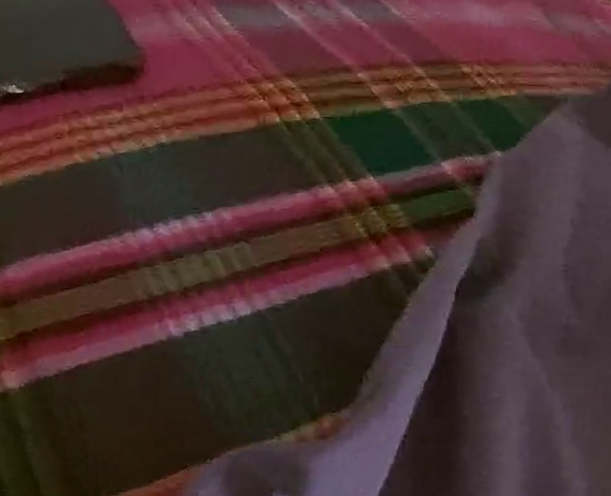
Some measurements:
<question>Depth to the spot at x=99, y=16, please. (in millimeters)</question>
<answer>That's 247 millimeters.</answer>
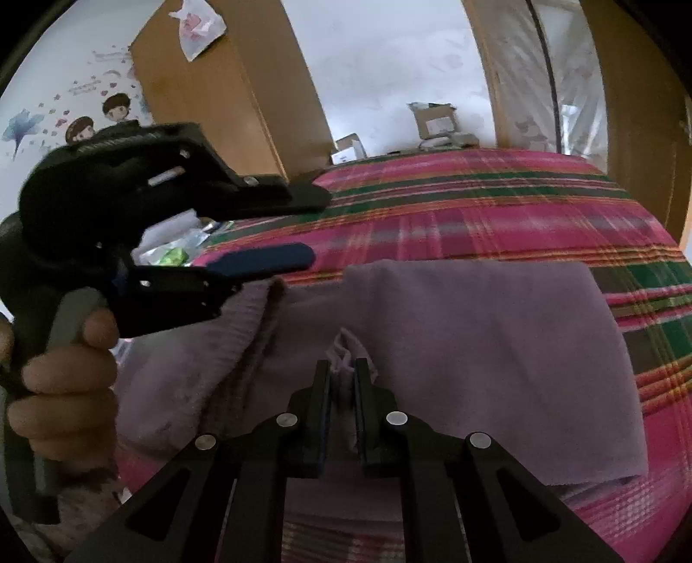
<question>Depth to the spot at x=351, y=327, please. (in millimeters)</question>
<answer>That's 159 millimeters.</answer>
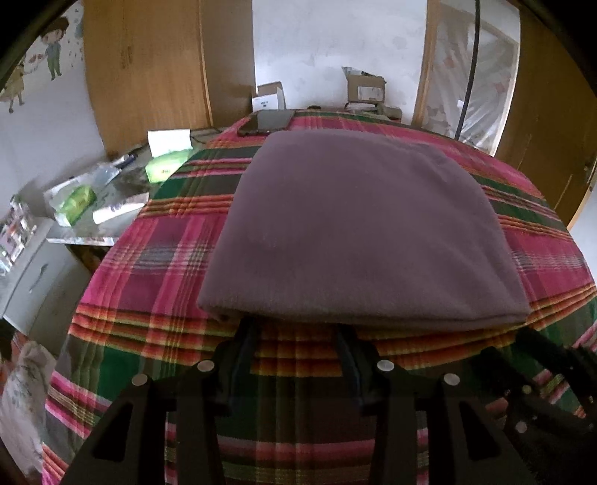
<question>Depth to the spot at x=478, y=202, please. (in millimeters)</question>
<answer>That's 144 millimeters.</answer>
